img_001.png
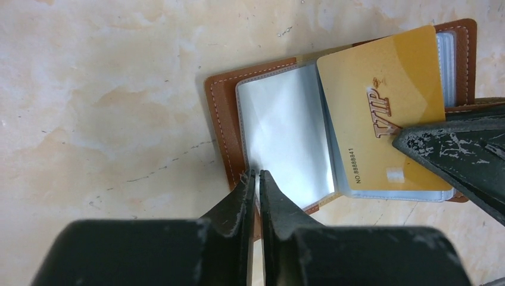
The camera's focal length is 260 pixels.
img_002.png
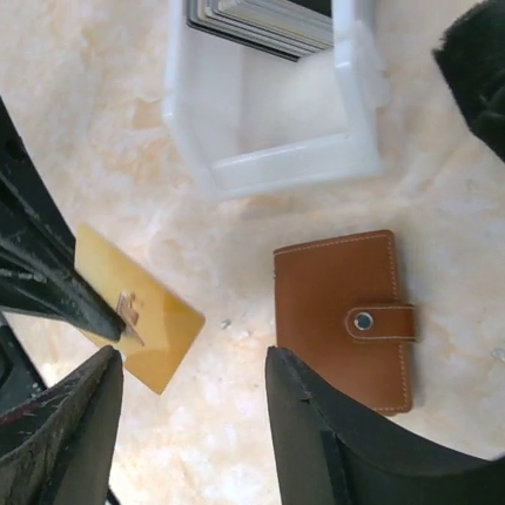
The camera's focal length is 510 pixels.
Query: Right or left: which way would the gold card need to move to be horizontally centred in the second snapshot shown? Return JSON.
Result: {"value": "right"}
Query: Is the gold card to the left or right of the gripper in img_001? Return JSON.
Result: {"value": "right"}
